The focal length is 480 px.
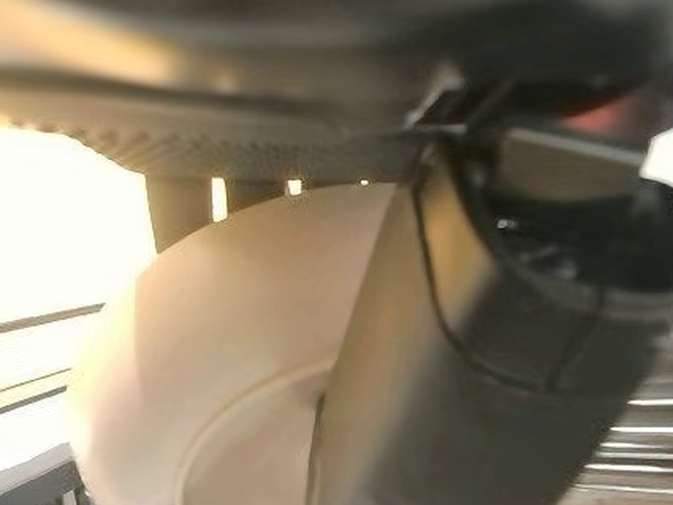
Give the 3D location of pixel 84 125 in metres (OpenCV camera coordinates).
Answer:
(-0.035, -0.017, 0.067)

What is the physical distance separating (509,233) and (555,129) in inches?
0.46

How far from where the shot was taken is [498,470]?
64mm

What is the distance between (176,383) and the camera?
0.09m

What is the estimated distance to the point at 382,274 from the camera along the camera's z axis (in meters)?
0.07

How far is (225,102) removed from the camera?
0.196 ft

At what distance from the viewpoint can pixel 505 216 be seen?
0.06 metres

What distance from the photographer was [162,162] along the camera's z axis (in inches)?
3.13

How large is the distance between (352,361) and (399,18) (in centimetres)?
4.6

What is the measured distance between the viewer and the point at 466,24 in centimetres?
5.1

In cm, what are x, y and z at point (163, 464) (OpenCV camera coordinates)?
(-3.6, 4.4, 9.4)

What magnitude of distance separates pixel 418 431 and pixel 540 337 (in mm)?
21

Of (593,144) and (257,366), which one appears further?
(257,366)

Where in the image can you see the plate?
[224, 404]

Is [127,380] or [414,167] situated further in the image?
[127,380]

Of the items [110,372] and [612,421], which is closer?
[612,421]

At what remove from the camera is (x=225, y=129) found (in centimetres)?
6.6
